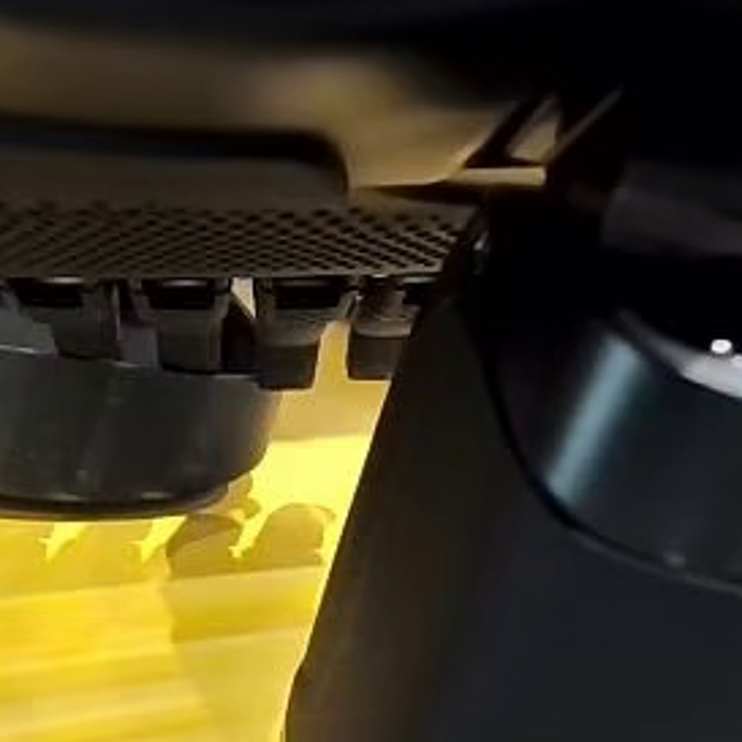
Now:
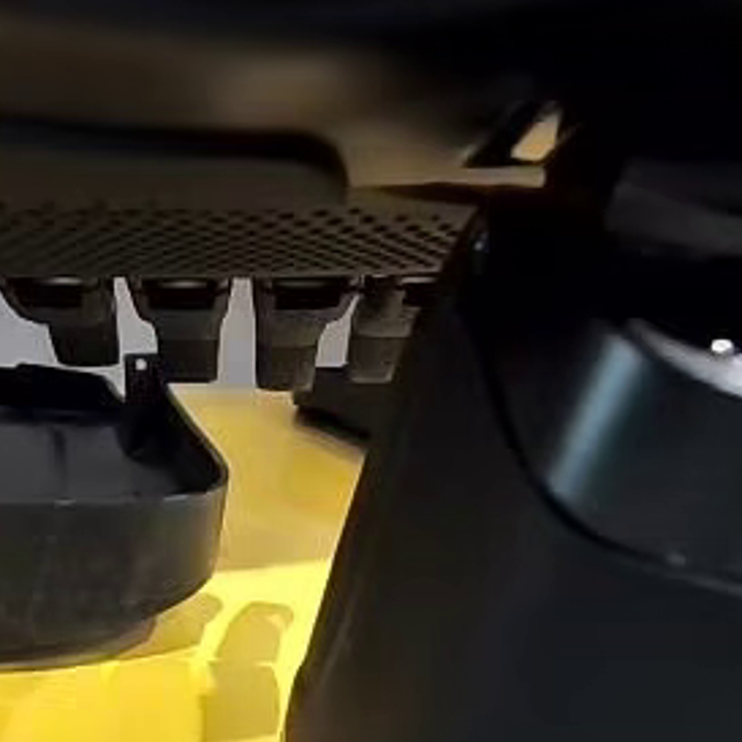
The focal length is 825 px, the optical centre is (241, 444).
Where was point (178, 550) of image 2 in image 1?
[251, 395]
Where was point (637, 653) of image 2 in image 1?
on the gripper
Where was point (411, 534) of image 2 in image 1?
on the gripper
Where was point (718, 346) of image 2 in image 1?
on the gripper
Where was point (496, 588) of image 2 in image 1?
on the gripper
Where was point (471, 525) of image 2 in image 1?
on the gripper
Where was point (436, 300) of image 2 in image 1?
on the gripper
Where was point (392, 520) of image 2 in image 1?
on the gripper
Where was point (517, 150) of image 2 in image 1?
on the gripper
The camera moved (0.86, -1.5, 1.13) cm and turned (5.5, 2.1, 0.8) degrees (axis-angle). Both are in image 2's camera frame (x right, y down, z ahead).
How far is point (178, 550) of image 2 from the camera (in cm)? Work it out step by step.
Same point in image 1: (251, 395)
Lens distortion: small
Corrected for the turn = (251, 395) rotated by (-5.5, -2.1, -0.8) degrees = (221, 474)
Disparity in y = 474 − 550 = -76 px
Pixels from centre = 474 − 444 = 30 px
Depth = (focal length × move down − pixels from centre × move ahead) ÷ disparity = (825 × (-1.5) − 30 × 1.13) ÷ (-76) = (-1237.5 − 33.9) ÷ (-76) = -1271.4 ÷ (-76) = 16.7 cm
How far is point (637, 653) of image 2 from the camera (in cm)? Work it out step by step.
Same point in image 1: it moves with the camera, so can't triangulate
Estimated depth ≈ 5.8 cm
